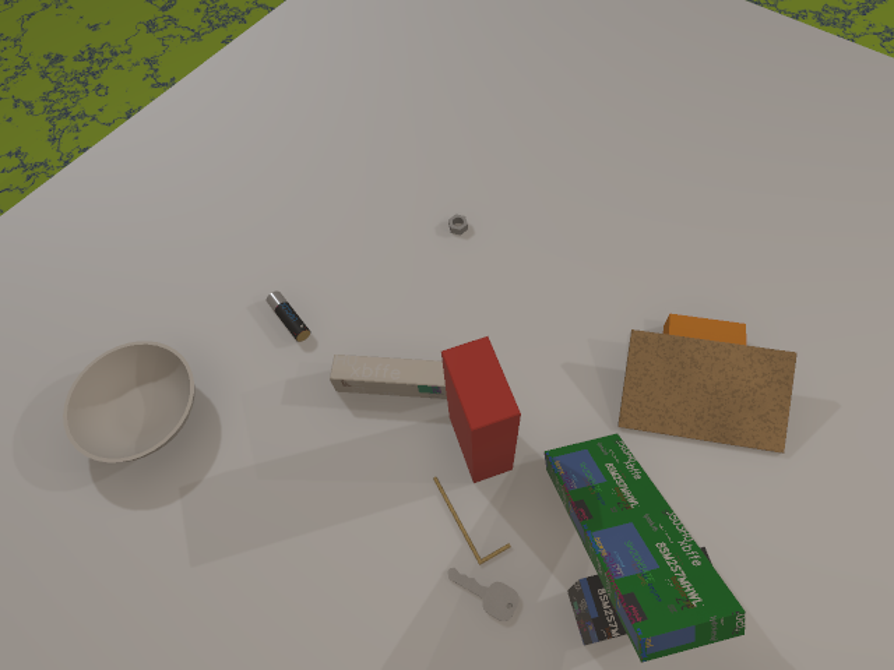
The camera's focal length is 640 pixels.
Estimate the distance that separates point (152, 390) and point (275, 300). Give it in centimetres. 12.3 centimetres
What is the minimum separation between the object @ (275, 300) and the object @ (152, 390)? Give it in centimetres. 8.2 centimetres
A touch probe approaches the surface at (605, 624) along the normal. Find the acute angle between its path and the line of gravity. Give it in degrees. 0°
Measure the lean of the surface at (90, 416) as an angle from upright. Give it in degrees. 41°
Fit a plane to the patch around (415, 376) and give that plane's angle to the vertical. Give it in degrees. 89°
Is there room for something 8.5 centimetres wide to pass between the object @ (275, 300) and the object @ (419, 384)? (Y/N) N
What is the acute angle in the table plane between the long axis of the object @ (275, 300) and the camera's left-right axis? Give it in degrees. 52°
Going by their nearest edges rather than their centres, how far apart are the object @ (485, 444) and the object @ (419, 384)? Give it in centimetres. 1.4 centimetres
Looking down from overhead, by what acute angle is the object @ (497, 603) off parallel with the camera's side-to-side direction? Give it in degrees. 29°
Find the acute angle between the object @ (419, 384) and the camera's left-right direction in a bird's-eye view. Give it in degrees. 5°
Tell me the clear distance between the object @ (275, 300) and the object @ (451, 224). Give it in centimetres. 15.7 centimetres
